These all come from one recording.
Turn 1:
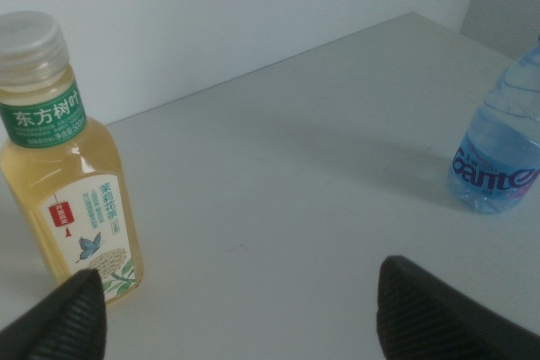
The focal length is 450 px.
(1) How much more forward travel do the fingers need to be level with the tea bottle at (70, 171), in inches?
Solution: Still 5.2 inches.
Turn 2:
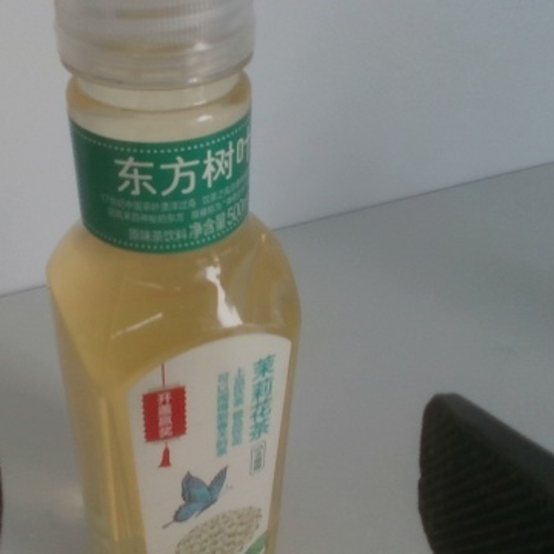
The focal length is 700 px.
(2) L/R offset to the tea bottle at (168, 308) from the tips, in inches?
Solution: I'd say 0.4 inches to the left.
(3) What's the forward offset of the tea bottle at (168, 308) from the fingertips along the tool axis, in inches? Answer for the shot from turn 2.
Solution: 2.0 inches.
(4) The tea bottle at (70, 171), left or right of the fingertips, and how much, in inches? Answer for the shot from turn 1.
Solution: Approximately 3.6 inches to the left.
